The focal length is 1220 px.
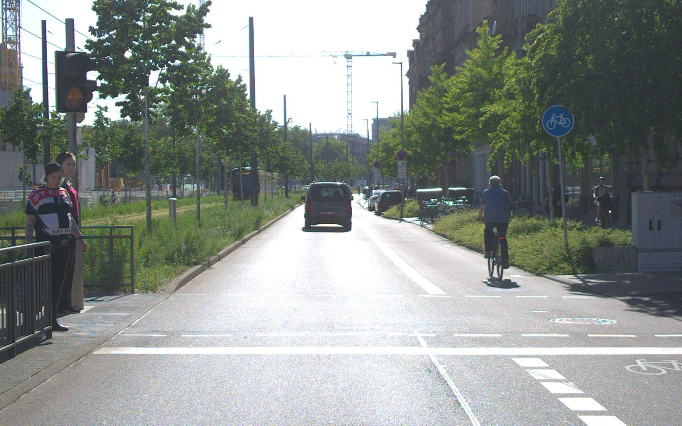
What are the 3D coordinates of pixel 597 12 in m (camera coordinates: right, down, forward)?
(5.11, -3.85, 24.04)

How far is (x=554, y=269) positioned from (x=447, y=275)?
2.04 meters

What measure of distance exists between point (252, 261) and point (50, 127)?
102ft

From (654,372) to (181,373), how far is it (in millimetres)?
3935

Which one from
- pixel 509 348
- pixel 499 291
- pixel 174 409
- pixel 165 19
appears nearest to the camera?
pixel 174 409

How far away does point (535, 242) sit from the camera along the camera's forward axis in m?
26.2

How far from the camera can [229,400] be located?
8.71 m

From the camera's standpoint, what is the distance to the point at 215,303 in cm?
1607

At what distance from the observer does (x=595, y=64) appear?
23604 millimetres

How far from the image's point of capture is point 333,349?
38.2ft

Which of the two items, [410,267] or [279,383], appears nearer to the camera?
[279,383]

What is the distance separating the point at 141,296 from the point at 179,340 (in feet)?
15.8

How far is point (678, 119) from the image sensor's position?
22.4 meters

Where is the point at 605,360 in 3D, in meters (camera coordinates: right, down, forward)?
(2.40, 1.36, 10.95)

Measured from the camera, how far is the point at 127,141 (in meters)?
74.3

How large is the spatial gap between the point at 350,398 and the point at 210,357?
2.58 meters

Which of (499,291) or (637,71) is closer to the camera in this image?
(499,291)

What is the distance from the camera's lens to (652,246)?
22175mm

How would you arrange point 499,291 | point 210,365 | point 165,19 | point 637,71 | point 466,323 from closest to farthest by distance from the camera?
point 210,365 < point 466,323 < point 499,291 < point 637,71 < point 165,19

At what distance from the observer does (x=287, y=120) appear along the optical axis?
74.2m

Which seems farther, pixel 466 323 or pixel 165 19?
pixel 165 19

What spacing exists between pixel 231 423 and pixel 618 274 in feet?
49.6

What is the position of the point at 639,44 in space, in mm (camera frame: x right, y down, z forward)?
(6145, -3334, 24879)
